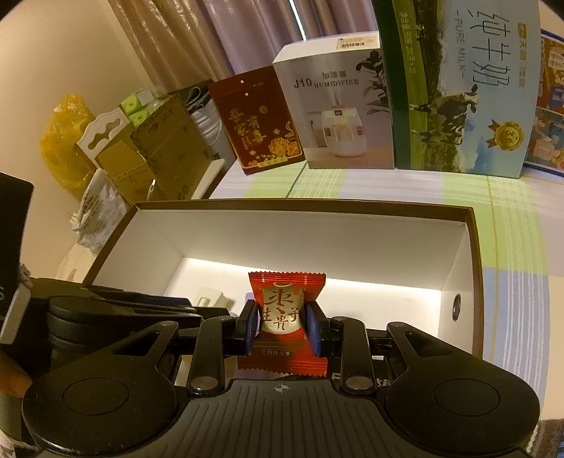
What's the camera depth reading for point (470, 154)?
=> Somewhere near 26.7 cm.
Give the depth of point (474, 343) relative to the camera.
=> It's 10.0 cm away.
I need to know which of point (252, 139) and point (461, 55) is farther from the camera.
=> Point (252, 139) is further.
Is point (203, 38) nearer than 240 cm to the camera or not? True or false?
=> True.
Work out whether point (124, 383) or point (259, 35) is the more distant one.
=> point (259, 35)
